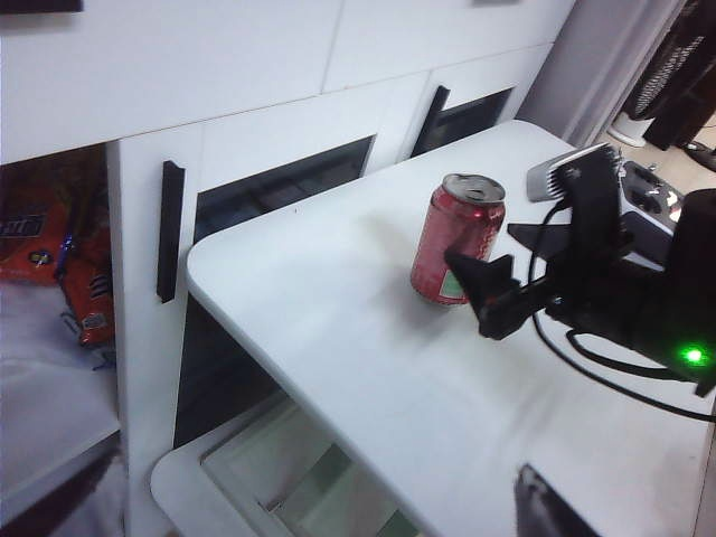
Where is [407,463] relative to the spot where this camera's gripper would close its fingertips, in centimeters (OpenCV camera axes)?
(3.8, 9.9, 26.4)

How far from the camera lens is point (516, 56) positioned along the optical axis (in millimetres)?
770

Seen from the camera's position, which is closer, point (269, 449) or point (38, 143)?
point (38, 143)

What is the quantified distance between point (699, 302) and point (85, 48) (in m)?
0.38

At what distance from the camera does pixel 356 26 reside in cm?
45.9

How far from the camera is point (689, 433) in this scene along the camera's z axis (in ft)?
1.50

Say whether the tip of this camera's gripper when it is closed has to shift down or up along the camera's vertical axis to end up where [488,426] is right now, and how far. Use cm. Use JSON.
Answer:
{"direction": "down", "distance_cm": 8.6}

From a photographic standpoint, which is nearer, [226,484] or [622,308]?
[622,308]

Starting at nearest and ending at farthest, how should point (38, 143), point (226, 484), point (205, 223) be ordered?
point (38, 143) → point (205, 223) → point (226, 484)

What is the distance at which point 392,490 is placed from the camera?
345 mm

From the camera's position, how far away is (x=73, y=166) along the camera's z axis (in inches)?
27.98

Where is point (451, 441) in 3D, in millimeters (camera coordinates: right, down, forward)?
(63, 129, 382)

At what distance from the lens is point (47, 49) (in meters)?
0.28

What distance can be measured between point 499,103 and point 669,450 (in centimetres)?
59.3

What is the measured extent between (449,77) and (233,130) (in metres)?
0.34

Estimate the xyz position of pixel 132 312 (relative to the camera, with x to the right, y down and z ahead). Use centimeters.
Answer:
(-21.7, 4.0, 47.1)

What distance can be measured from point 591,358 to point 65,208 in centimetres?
63.1

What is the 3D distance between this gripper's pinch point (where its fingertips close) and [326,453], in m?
0.70

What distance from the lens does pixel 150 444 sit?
0.68m

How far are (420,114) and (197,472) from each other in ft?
1.87

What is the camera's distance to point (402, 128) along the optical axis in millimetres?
644

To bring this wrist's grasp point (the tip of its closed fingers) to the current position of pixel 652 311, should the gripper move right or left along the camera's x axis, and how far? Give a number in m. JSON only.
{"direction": "right", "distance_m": 0.186}

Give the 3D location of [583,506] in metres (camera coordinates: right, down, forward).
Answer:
(0.158, 0.173, 0.373)

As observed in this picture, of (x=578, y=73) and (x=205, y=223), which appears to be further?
(x=578, y=73)

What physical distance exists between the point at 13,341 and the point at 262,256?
38.4 centimetres

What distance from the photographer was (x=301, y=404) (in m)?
0.38

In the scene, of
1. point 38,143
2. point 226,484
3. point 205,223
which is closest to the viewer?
point 38,143
